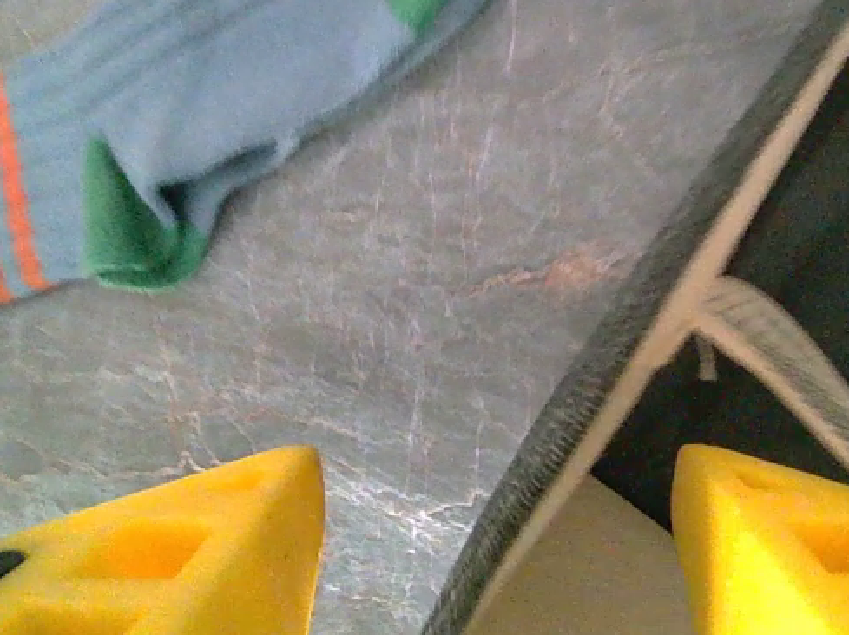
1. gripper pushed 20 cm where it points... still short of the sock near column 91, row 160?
No
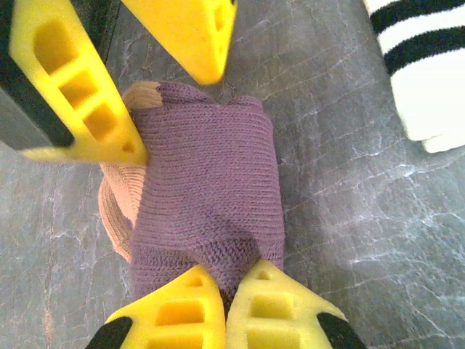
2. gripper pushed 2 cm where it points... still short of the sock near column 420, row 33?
Yes
